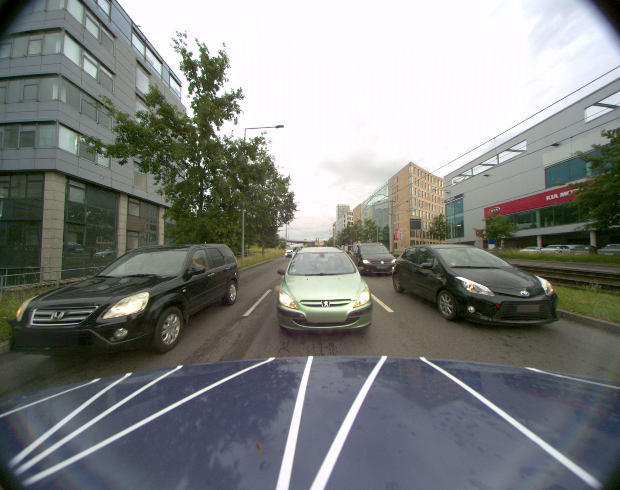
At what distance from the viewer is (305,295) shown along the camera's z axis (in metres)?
3.77

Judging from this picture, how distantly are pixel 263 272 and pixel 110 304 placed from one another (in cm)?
1145

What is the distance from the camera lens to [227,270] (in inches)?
230

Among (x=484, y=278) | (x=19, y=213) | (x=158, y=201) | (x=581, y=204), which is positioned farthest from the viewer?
(x=158, y=201)

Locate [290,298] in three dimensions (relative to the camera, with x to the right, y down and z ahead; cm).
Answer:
(-34, 87, 367)

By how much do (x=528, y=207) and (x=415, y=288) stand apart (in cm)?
4303

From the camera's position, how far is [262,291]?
8.18 m

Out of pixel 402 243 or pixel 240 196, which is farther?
pixel 402 243

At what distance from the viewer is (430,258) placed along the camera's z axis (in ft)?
17.6

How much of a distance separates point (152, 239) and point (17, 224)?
352 inches

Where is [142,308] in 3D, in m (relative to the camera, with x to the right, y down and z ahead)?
(-2.34, 0.84, 3.02)

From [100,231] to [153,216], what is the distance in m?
6.05

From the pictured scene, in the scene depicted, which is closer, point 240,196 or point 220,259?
point 220,259

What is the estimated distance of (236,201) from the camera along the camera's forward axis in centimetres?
1175

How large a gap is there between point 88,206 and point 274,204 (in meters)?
15.9

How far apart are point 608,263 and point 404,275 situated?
24607 millimetres

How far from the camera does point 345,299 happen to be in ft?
12.0

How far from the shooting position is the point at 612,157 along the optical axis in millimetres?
17810

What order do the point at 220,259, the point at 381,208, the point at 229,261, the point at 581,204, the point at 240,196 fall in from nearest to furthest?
the point at 220,259
the point at 229,261
the point at 240,196
the point at 581,204
the point at 381,208

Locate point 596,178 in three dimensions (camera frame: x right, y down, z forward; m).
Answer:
(24.53, -5.90, 18.72)

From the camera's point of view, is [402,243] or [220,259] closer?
[220,259]

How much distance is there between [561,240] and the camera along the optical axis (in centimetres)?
4002

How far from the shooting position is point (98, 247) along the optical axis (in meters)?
18.3
